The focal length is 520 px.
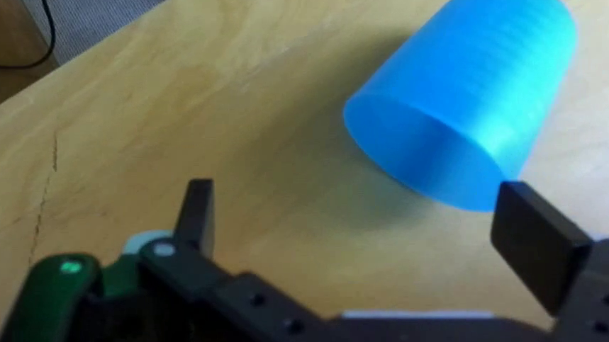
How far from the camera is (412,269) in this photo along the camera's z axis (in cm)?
25.5

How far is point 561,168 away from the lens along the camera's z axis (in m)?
0.263

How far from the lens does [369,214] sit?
260 millimetres

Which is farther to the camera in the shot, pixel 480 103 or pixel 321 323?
pixel 480 103

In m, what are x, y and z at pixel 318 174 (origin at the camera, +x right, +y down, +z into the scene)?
(0.007, 0.002, 0.265)

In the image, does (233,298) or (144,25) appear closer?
(233,298)

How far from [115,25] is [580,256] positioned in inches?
46.00

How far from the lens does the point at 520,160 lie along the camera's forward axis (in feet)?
0.678

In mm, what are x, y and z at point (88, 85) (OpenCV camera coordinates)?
(-120, -48, 278)

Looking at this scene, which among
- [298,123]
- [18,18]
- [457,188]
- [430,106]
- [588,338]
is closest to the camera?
[588,338]

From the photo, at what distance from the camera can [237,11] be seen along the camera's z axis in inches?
11.20

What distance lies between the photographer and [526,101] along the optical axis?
0.673 ft

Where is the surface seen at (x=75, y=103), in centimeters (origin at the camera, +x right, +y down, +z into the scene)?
(-12.7, -3.7, 27.6)

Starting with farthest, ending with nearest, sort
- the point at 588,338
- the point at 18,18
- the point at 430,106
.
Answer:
the point at 18,18 > the point at 430,106 > the point at 588,338

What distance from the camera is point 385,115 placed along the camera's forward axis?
9.50 inches

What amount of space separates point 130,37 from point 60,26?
100.6cm

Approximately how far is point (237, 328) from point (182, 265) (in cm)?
2.8

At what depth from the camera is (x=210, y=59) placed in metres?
0.279

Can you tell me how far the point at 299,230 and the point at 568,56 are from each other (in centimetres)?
14.0

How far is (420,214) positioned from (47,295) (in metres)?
0.194

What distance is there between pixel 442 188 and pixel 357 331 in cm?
16.6

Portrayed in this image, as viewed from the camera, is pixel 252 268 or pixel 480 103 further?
pixel 252 268

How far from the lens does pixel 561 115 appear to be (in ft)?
0.879
